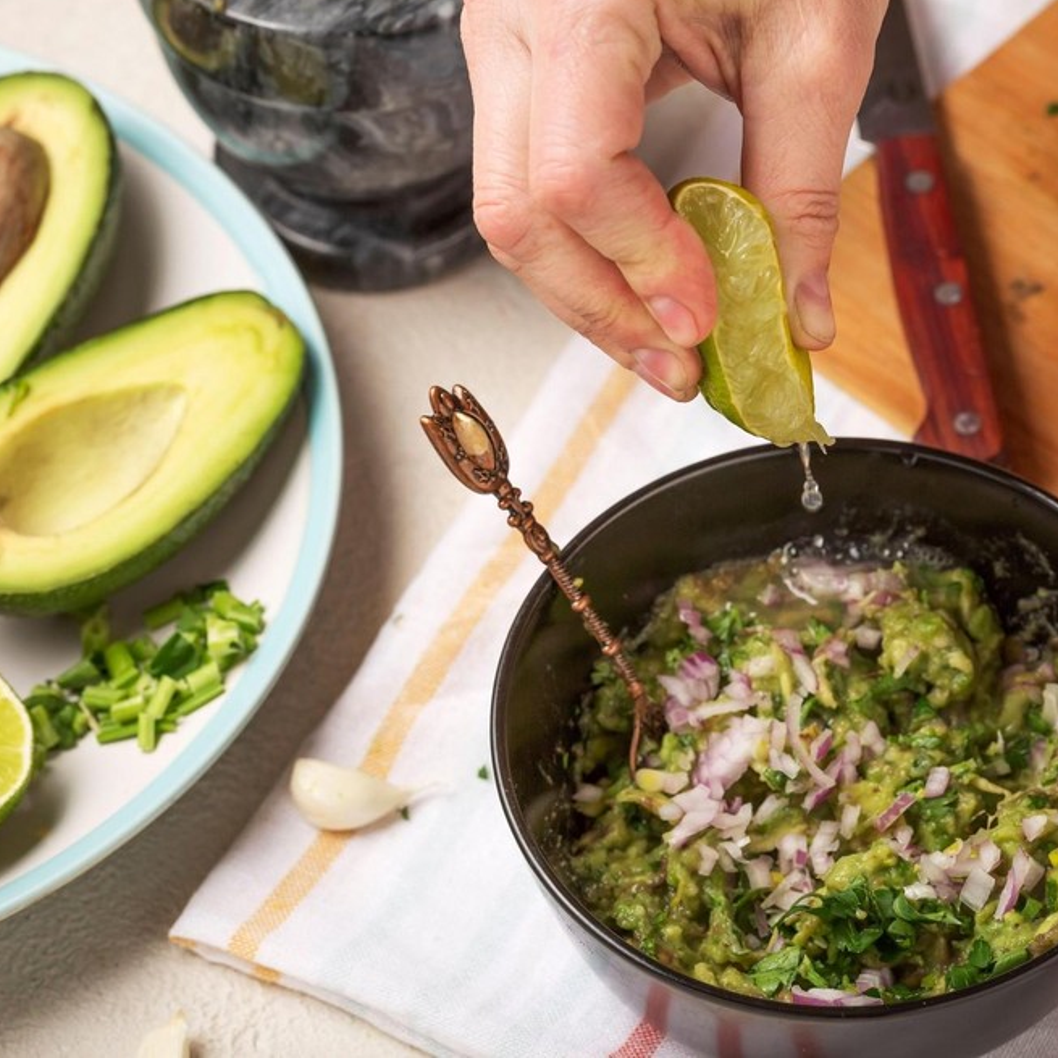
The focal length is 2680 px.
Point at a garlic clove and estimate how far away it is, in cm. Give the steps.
Pixel: (343, 795)
Edges: (291, 787), (406, 805)
Size in the image = sqrt((406 - 291)**2 + (805 - 787)**2) = 116 px
Actual size ~ 2.7 cm
Distance from the camera = focal length * actual size / size in the image = 2680 * 2.7 / 116 = 62.4 cm
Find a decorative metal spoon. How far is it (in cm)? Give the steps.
Pixel: (490, 478)
Edges: (435, 388), (638, 753)
Size in the image = sqrt((638 - 435)**2 + (753 - 388)**2) = 418 px
Actual size ~ 8.7 cm
Distance from the camera = focal length * actual size / size in the image = 2680 * 8.7 / 418 = 55.8 cm
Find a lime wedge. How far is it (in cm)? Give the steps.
Pixel: (750, 317)
Edges: (711, 178), (782, 446)
Size in the image = sqrt((782 - 711)**2 + (446 - 178)**2) = 277 px
Actual size ~ 5.7 cm
Distance from the camera = focal length * actual size / size in the image = 2680 * 5.7 / 277 = 55.1 cm
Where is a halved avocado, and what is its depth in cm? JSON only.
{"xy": [105, 454], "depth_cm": 66.4}
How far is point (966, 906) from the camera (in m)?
0.558
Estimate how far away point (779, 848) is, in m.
0.576
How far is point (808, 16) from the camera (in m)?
0.550
